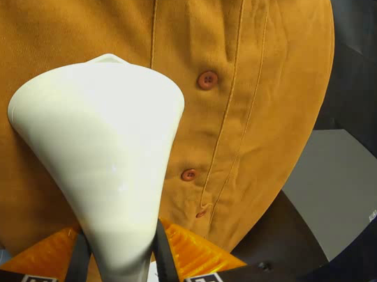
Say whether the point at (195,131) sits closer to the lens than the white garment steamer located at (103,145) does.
No

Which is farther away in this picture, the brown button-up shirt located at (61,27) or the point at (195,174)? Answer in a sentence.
Of the pair the brown button-up shirt located at (61,27) and the point at (195,174), the one farther out is the point at (195,174).

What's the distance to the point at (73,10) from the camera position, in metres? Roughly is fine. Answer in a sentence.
The point at (73,10) has a depth from the camera of 0.09 metres.

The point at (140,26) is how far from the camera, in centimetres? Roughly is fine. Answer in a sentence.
Relative to the camera, the point at (140,26) sits at a depth of 11 centimetres.

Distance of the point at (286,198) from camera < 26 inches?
Yes

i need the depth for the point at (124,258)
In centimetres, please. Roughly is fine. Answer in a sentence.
The point at (124,258) sits 11 centimetres from the camera.

